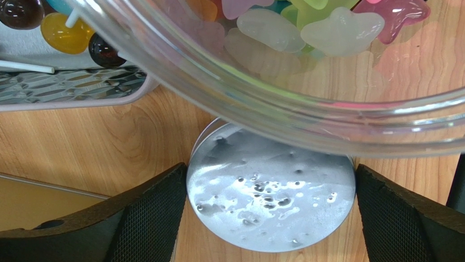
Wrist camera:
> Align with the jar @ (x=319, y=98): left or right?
right
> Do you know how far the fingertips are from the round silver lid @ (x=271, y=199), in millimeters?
20 millimeters
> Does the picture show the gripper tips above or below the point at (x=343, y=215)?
above
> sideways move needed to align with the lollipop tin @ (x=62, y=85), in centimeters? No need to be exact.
left 8 centimeters
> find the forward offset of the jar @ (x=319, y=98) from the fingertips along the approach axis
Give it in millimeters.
18 millimeters
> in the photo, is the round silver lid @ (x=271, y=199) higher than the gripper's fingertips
no
